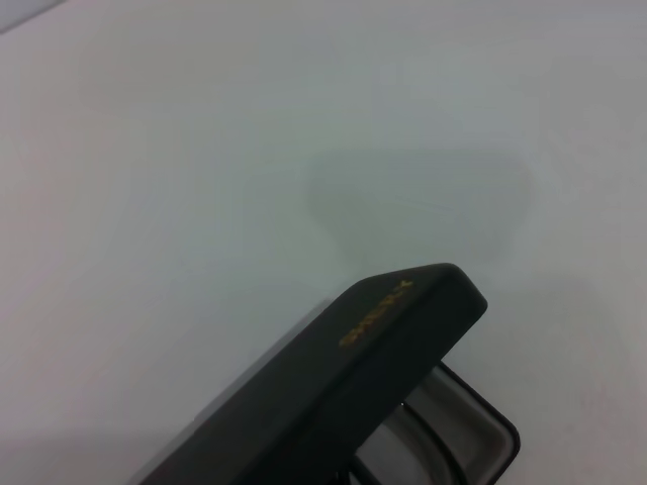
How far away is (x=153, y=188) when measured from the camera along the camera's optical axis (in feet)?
0.870

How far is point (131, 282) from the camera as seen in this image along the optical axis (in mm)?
244

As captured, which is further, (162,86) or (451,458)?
(162,86)

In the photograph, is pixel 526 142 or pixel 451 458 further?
pixel 526 142

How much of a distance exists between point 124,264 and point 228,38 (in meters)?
0.130

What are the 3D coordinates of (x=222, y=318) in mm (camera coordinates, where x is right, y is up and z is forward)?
(-37, -29, 240)

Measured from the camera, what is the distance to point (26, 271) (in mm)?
244

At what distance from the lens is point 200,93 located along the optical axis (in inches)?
11.45

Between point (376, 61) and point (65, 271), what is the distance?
17.7 cm

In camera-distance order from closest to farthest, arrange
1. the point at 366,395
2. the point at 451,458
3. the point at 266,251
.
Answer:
the point at 366,395 → the point at 451,458 → the point at 266,251

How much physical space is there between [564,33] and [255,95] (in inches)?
6.60

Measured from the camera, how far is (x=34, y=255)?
9.73 inches

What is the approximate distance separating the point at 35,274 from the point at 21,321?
0.065 ft

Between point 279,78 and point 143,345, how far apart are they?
14.4 centimetres

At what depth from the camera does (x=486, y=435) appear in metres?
0.214

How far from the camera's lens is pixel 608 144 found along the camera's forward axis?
294mm

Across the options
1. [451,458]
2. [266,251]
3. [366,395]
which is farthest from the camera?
[266,251]

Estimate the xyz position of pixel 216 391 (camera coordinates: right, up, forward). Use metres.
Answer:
(-0.037, -0.054, 0.227)

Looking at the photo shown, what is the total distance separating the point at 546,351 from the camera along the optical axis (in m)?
0.243

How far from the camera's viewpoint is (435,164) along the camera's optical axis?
282 mm

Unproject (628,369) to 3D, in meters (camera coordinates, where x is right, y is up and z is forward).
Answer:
(0.121, -0.049, 0.243)

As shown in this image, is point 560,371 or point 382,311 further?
point 560,371

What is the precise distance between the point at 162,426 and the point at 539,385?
141 millimetres
